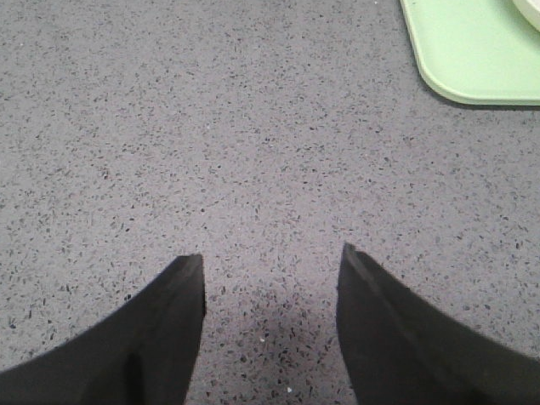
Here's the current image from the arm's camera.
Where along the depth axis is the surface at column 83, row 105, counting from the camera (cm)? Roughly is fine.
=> Around 28 cm
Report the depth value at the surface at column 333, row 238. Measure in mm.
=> Around 240 mm
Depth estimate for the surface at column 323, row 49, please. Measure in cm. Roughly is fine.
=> Around 32 cm
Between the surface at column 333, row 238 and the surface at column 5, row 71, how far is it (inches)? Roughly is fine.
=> Around 10 in
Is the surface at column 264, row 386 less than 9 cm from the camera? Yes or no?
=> No
